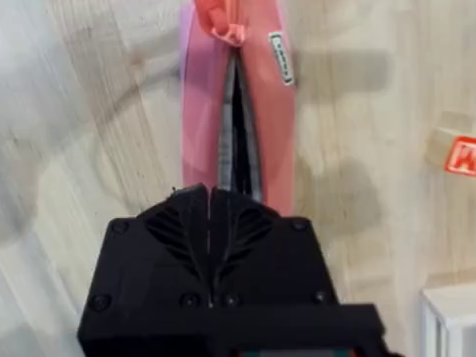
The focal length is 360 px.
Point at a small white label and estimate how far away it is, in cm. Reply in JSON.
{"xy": [285, 64], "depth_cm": 24.5}
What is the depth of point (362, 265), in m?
0.35
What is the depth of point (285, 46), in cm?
25.1
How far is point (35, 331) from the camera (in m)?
0.39
